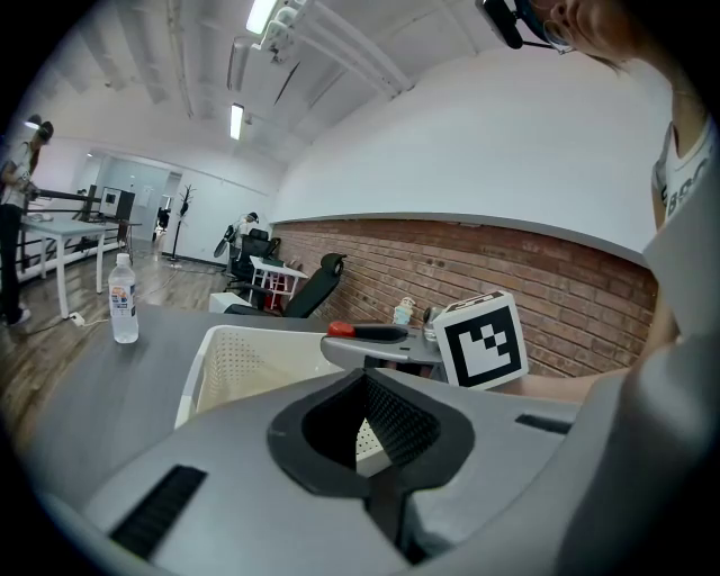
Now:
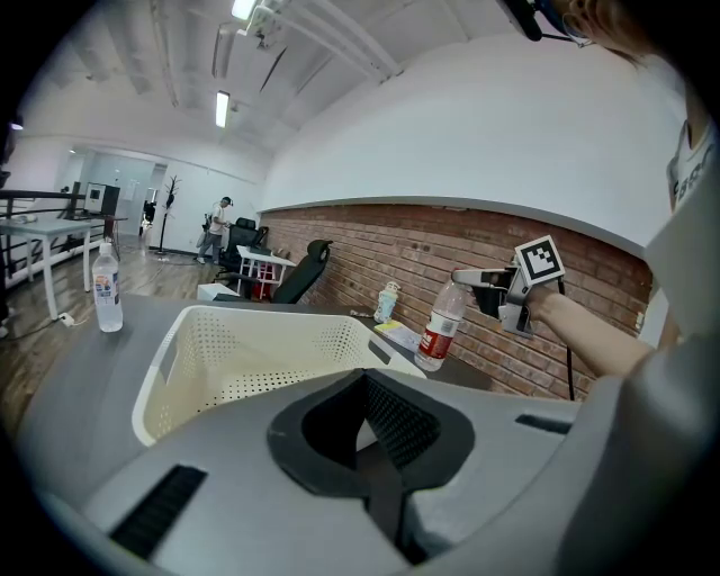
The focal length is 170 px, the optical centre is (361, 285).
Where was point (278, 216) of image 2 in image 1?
[291, 228]
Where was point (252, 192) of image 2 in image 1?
[265, 204]
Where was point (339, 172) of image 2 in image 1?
[352, 187]
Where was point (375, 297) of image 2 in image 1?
[389, 312]
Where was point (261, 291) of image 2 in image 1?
[272, 302]
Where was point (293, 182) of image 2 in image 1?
[306, 195]
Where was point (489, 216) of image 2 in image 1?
[504, 232]
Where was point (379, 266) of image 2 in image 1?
[393, 280]
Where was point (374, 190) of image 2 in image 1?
[388, 206]
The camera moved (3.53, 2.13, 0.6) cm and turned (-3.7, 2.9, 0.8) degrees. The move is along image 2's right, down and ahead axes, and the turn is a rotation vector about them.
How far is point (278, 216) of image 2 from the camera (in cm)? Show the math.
Same point in image 1: (291, 228)
Lens distortion: too large to triangulate
Estimated depth ≈ 272.8 cm
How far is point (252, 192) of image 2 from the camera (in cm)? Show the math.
Same point in image 1: (265, 204)
Lens distortion: too large to triangulate
Estimated depth ≈ 367.5 cm
